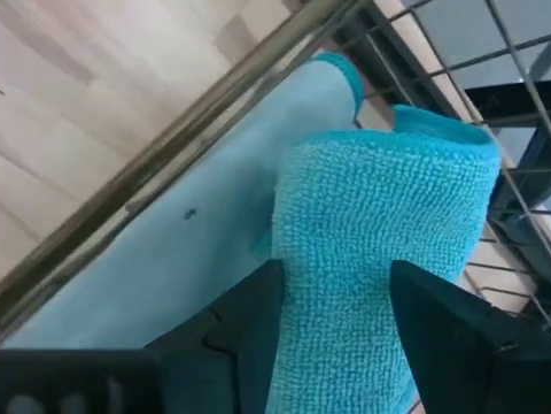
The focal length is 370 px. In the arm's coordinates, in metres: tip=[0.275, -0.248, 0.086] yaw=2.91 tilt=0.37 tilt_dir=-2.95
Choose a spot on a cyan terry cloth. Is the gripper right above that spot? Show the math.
Cyan terry cloth: at (380, 242)
Where the gripper would land: (337, 272)
Error right in the picture ≈ 0.012 m
Error up in the picture ≈ 0.009 m
Picture right, in the arm's axes = (cos(yaw), sin(yaw)) = (cos(2.91), sin(2.91)) = (-0.973, 0.230)
Picture up, in the arm's axes = (-sin(yaw), cos(yaw)) = (-0.230, -0.973)
Move = error right × picture right + error up × picture up = 0.012 × (-0.973, 0.230) + 0.009 × (-0.230, -0.973) = (-0.014, -0.006) m
Goal = tip + move = (0.275, -0.248) + (-0.014, -0.006) = (0.261, -0.254) m
Length of the move = √((-0.014)² + (-0.006)²) = 0.015 m
Lined up (within 0.02 m)? 0.015 < 0.02, so yes
